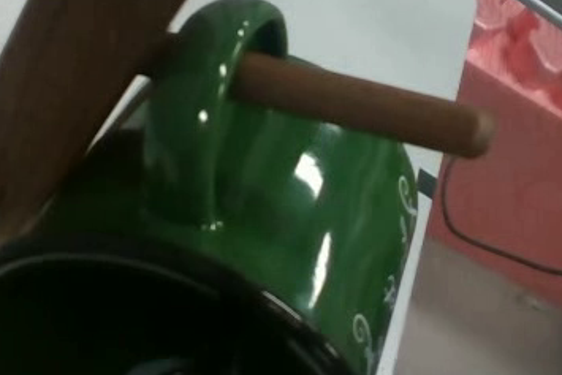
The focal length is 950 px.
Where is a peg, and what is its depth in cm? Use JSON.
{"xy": [358, 103], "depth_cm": 17.0}
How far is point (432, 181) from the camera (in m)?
0.590
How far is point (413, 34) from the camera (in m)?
0.652
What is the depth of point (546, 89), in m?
1.110
